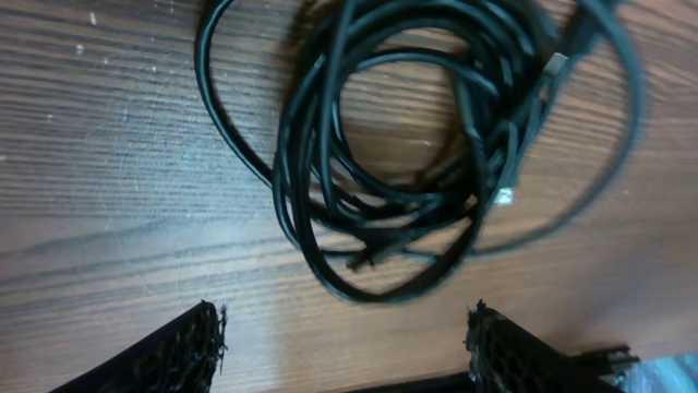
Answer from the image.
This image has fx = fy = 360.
**Does pixel 489,358 appear closer to the camera than pixel 644,233 in this picture?**
Yes

**What's the depth to pixel 486,171?**
Around 15.0 cm

**What's the range from the camera to pixel 593,25?**
Around 14.4 cm

